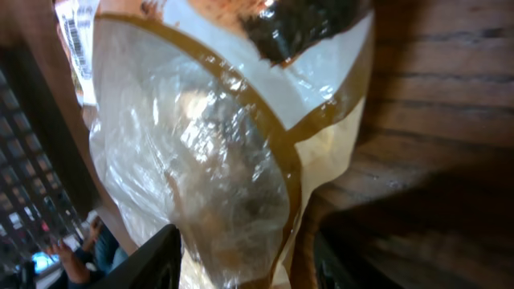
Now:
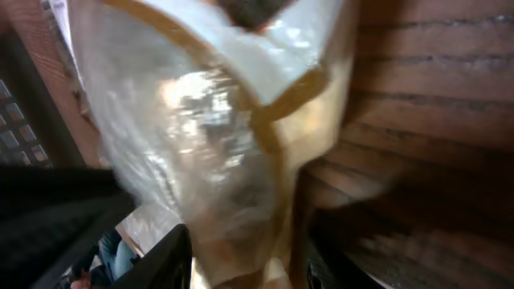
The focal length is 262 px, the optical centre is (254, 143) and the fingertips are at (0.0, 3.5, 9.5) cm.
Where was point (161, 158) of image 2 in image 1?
[174, 174]
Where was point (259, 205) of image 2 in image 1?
[272, 217]
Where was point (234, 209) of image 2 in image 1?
[246, 220]
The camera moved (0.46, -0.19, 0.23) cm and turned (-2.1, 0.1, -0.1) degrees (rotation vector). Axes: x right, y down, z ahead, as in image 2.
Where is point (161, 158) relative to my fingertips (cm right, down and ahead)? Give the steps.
Match in image 1: (174, 174)
Lens distortion: small
Corrected for the turn = (174, 174) rotated by (2.1, -0.1, 0.1) degrees = (174, 164)
Shift in x = 174 - 161 = 13 px
Pixels from centre = 174 - 254 = -80 px
Depth = (focal length * move right - pixels from centre * move ahead) / shift = (262 * 0.46 - (-80) * 0.23) / 13 = (120.52 - (-18.4)) / 13 = 138.92 / 13 = 10.7 cm
Right of the camera = (x - centre x) * depth / focal length = (161 - 254) * 10.7 / 262 = -3.8 cm
Down from the camera = (y - centre y) * depth / focal length = (158 - 143) * 10.7 / 262 = 0.6 cm
Offset = (right, down, depth) - fingertips = (-3.8, 0.6, 10.7) - (0.0, 3.5, 9.5) = (-3.8, -2.9, 1.2) cm
Would the fingertips close on that exact spot? no
